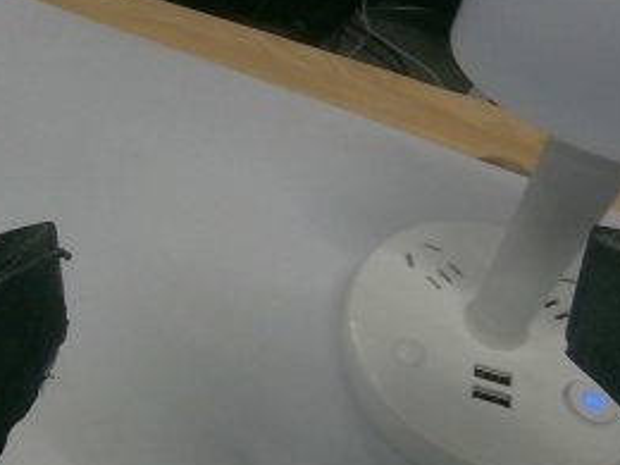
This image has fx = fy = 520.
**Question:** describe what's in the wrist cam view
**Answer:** A white lamp-like device with power outlets and USB ports in its round base sits on a pale tabletop with a wood edge, between two dark gripper fingers.

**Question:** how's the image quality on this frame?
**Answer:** It's fairly dim and a bit soft and grainy.

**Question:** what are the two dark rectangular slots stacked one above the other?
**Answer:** USB ports

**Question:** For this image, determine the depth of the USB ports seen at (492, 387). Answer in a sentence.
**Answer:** Relative to the camera, the USB ports seen at (492, 387) sits at a depth of 19.4 cm.

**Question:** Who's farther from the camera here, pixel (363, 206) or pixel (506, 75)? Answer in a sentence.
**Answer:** From the camera's viewpoint, the farther of pixel (363, 206) and pixel (506, 75) is pixel (363, 206).

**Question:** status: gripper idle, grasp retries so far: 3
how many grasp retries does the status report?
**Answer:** 3 retries

